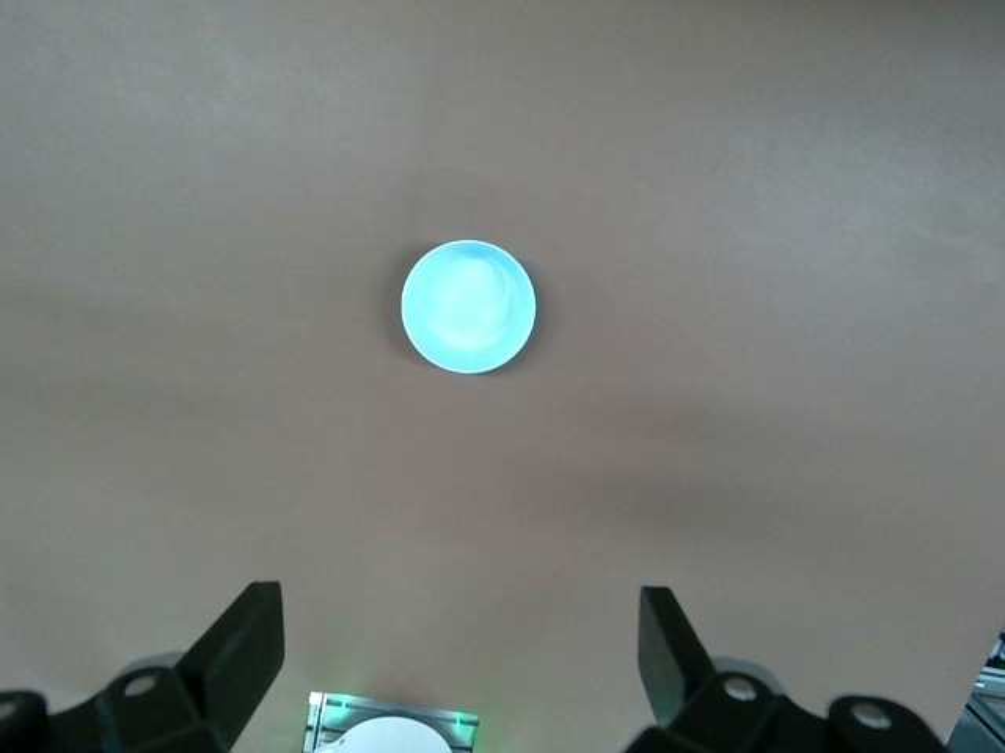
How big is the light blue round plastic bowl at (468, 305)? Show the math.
True size ~ 12.1 cm
Opposite edges: (401, 306), (534, 306)
Apparent size = 534 - 401 = 133 px
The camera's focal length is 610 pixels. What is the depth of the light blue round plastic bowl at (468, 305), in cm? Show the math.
Distance = focal length * true size / apparent size = 610 * 12.1 / 133 = 55.5 cm
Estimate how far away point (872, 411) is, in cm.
62.6
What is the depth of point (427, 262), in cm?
54.8
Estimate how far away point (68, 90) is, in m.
0.525
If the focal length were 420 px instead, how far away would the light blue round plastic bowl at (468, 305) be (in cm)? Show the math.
Distance = focal length * true size / apparent size = 420 * 12.1 / 133 = 38.2 cm
